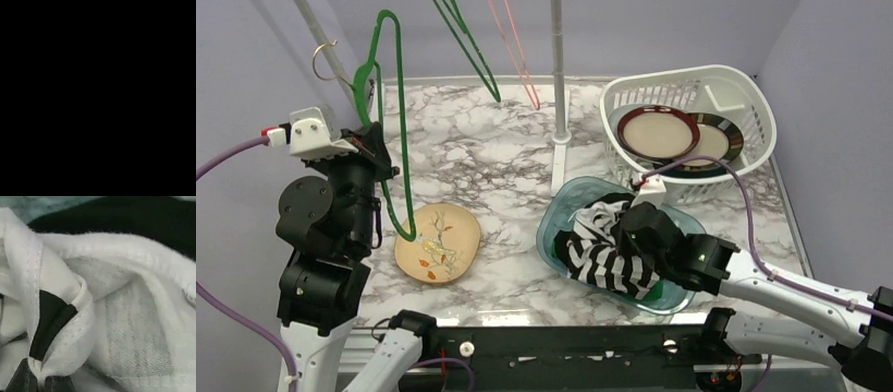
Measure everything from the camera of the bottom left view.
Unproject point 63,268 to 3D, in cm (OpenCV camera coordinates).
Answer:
(-1.3, -0.9, 14.6)

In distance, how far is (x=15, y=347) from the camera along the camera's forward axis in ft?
0.533

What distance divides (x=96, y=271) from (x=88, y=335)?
0.034 meters

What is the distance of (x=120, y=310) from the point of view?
166 mm

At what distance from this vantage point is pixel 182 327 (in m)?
0.161

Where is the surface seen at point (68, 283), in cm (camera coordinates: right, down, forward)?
(-1.1, -0.4, 14.4)

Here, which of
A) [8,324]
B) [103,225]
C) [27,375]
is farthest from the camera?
[103,225]

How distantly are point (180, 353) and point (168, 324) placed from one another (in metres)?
0.012

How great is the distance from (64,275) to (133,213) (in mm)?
80

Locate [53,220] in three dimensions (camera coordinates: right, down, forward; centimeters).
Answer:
(-2.4, -4.0, 21.7)

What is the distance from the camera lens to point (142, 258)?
0.164m

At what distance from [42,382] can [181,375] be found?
66 mm

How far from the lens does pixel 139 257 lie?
16.4 centimetres

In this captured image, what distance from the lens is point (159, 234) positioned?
202 millimetres

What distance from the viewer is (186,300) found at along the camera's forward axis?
0.165 m

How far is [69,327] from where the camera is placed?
13.7 centimetres

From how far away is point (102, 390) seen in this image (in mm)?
161

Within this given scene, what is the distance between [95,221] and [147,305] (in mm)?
65

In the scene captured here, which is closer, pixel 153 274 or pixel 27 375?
pixel 27 375

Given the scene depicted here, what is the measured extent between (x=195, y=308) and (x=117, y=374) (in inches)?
1.63

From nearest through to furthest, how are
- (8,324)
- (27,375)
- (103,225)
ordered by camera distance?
(27,375) → (8,324) → (103,225)

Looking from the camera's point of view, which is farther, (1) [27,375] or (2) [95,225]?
(2) [95,225]

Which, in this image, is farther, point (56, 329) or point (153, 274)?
point (153, 274)
